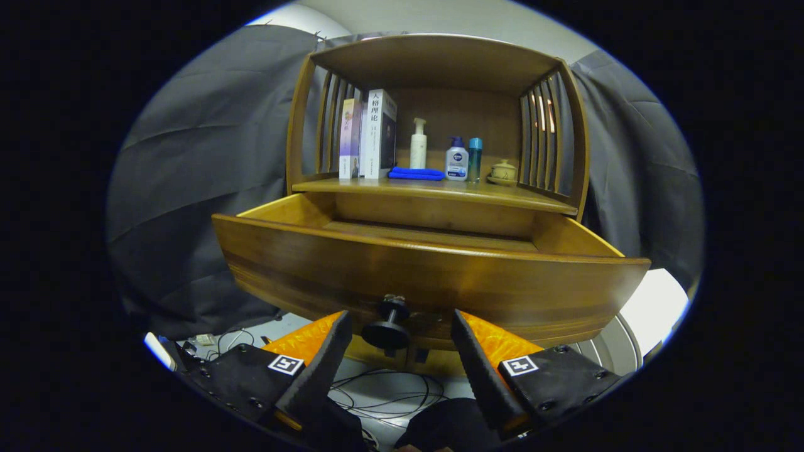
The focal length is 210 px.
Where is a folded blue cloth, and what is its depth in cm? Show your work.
Location: (415, 173)
Endpoints: (389, 172), (444, 175)
Apparent size = √((444 - 389)² + (175 - 172)²) = 55 px
True size ≈ 13.5 cm
Depth = focal length · true size / apparent size = 210 · 13.5 / 55 = 51.5 cm
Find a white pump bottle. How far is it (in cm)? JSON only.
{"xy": [418, 146], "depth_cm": 50.8}
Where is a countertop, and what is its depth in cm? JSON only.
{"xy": [439, 191], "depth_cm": 30.9}
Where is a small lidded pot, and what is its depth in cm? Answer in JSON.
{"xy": [502, 172], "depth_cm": 49.5}
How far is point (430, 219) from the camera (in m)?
0.442
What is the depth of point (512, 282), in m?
0.125
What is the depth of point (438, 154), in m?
0.599
